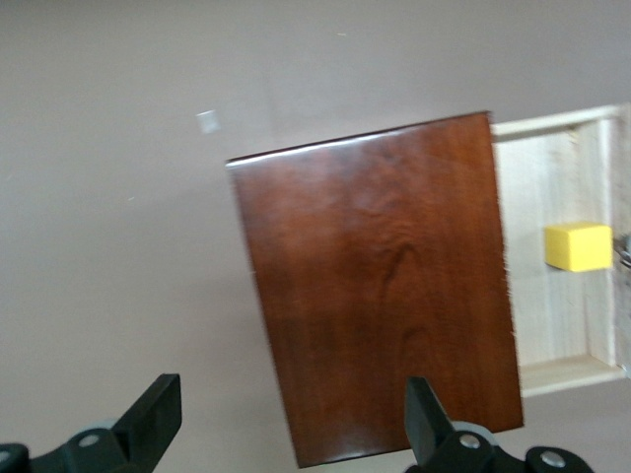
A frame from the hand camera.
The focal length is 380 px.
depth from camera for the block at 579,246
432 millimetres.
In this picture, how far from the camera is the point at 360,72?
550 millimetres.
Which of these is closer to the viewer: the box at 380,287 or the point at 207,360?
The box at 380,287.
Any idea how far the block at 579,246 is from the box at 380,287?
243 millimetres.
